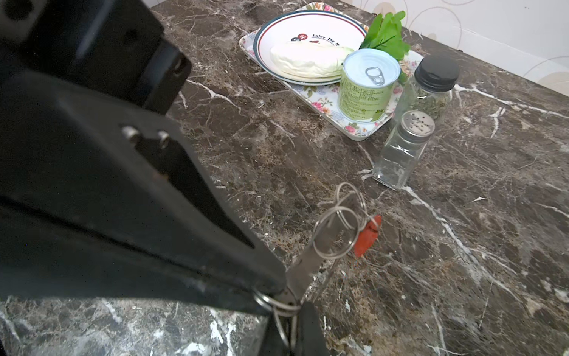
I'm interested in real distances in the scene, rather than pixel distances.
(1) Please determine how far apart the point at (271, 65) and the point at (245, 118) are. Reply in plain English.
Solution: The point at (271, 65) and the point at (245, 118) are 95 mm apart.
(2) How much further from the lens than the point at (233, 235) is the point at (271, 65)? Reply in plain English.
Solution: With the point at (233, 235) set to zero depth, the point at (271, 65) sits at 309 mm.
(3) Looking at this photo, is the point at (328, 51) farther from the camera than the point at (204, 243)? (Y/N)
Solution: Y.
(4) If I'm looking through this camera, how far away is the point at (399, 342)? Reply in plain English.
Solution: Seen from the camera, the point at (399, 342) lies at a depth of 231 mm.
(5) Measure the point at (233, 235) to the point at (204, 243), straight line. Reply in plain English.
Solution: The estimated distance from the point at (204, 243) to the point at (233, 235) is 24 mm.
(6) From where the camera sits, does the point at (245, 118) lie nearer than the point at (85, 17)? (Y/N)
Solution: N.
